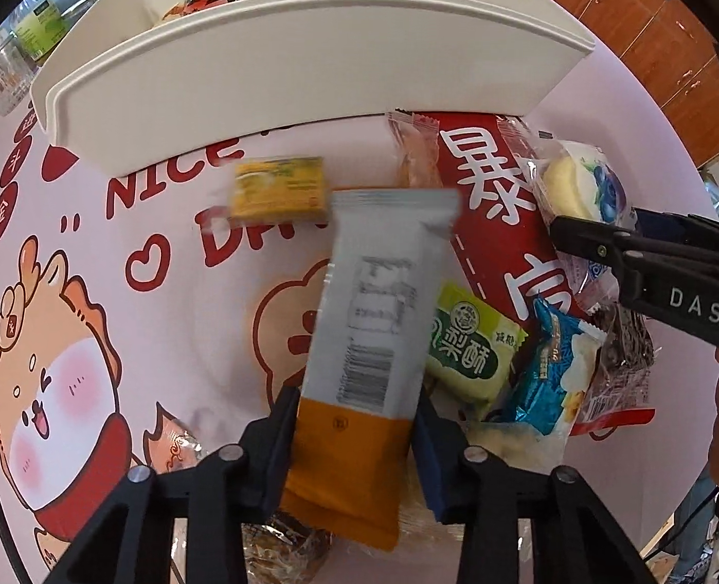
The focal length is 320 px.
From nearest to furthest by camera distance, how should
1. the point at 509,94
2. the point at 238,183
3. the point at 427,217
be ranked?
1. the point at 427,217
2. the point at 238,183
3. the point at 509,94

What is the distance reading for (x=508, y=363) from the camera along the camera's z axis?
123 millimetres

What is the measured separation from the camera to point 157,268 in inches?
5.32

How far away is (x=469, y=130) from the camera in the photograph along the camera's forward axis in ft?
0.570

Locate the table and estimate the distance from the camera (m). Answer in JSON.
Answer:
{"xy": [92, 253], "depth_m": 0.133}

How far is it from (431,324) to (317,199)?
0.236ft

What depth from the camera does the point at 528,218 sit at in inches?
6.38

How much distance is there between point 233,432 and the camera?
0.121 meters

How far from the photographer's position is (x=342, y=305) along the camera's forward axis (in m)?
0.103

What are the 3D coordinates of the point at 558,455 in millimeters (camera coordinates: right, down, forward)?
(97, 76, 115)

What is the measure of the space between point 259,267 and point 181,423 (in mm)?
82

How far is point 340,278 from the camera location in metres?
0.106

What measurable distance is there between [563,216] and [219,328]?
17.5cm

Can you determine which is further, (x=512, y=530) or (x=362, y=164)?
(x=362, y=164)

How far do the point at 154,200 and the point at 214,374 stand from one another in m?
0.103

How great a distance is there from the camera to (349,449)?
89mm

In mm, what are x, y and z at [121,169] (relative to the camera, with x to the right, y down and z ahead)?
(-136, -75, 135)

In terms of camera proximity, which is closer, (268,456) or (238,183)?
(268,456)

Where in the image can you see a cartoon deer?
(55,362)
